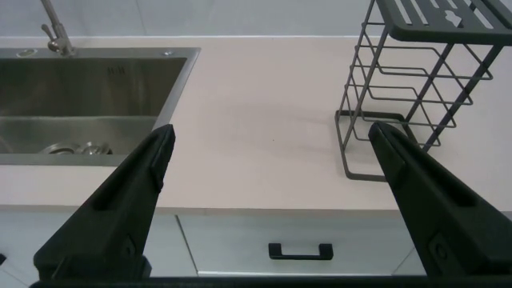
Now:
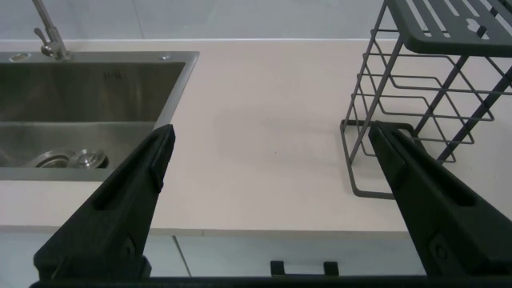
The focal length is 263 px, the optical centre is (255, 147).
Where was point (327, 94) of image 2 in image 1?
[323, 87]
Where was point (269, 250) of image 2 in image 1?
[267, 229]
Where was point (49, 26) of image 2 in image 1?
[55, 23]
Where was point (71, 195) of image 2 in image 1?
[81, 179]
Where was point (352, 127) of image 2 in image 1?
[345, 117]
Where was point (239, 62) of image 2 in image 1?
[238, 58]
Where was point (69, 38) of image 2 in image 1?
[73, 34]
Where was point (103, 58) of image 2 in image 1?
[107, 54]
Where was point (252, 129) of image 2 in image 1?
[251, 119]
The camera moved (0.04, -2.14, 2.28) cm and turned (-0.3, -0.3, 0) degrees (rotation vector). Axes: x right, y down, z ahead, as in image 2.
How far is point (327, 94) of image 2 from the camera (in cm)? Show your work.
Match in image 1: (323, 87)
Lens distortion: small
Without the rotation = (323, 87) rotated by (0.3, 0.3, 0) degrees = (325, 85)
Disparity in y = 85 − 94 = -9 px, too small to triangulate
Depth ≈ 51.2 cm
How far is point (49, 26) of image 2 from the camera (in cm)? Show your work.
Match in image 1: (55, 23)
Lens distortion: small
Without the rotation = (55, 23) rotated by (0.3, 0.3, 0) degrees = (57, 22)
Disparity in x = 57 − 49 = 8 px, too small to triangulate
Depth ≈ 58.9 cm
